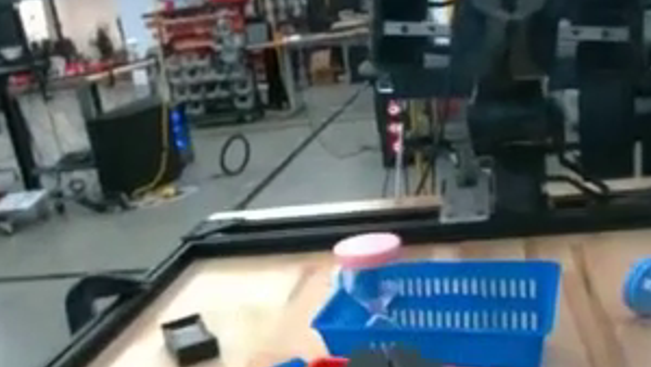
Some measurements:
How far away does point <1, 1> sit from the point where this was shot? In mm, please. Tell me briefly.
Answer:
About 4051 mm from the camera.
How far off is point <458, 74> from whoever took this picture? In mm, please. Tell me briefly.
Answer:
Close to 519 mm.
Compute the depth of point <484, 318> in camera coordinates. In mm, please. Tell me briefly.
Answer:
Roughly 520 mm.
